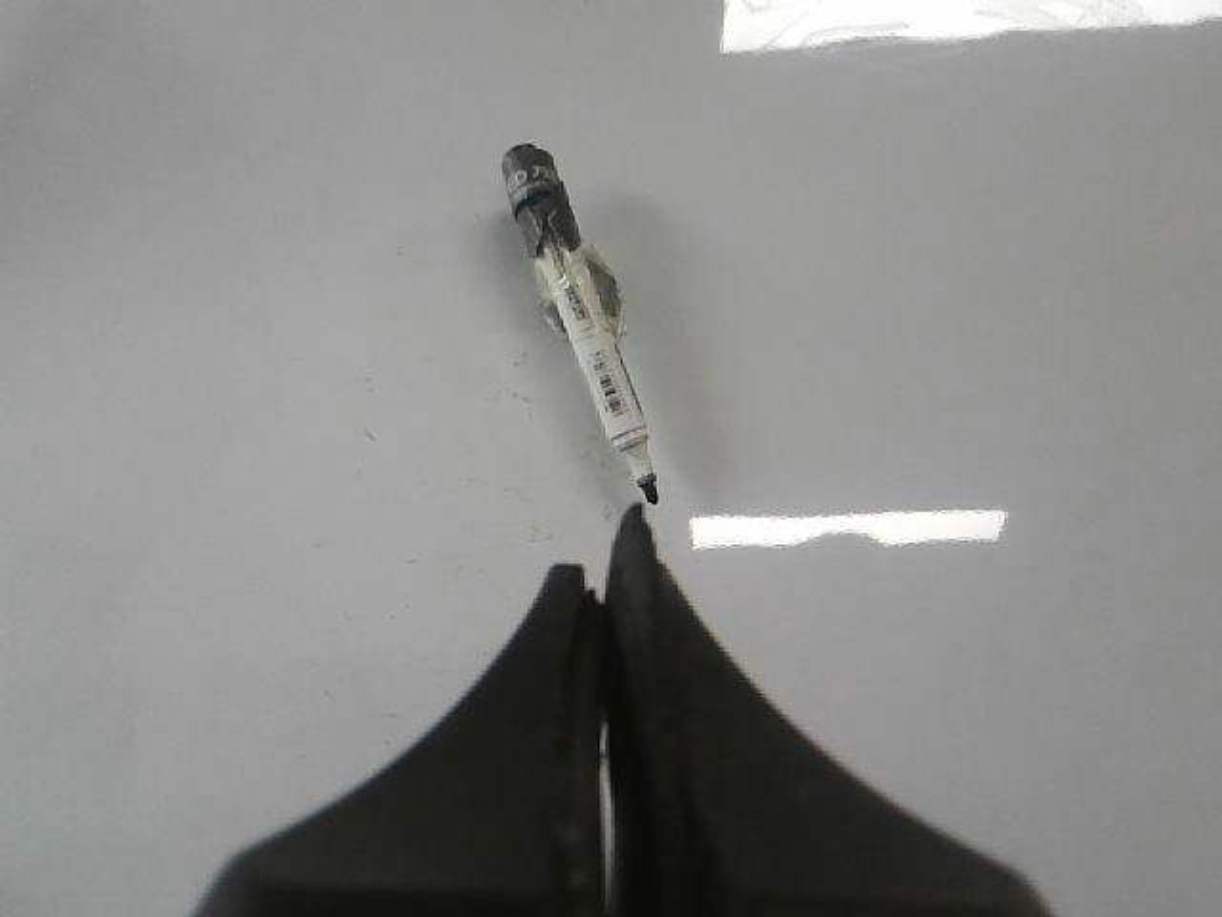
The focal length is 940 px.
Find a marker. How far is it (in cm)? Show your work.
Location: (583, 306)
Endpoints: (533, 146), (638, 486)
Span in the image = sqrt((638 - 533)^2 + (486 - 146)^2) = 356 px
Actual span: about 12.7 cm
Depth = focal length * actual span / span in the image = 940 * 12.7 / 356 = 33.5 cm
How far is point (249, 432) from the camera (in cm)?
35.0
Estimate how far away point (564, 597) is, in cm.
10.2
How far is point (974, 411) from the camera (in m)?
0.343
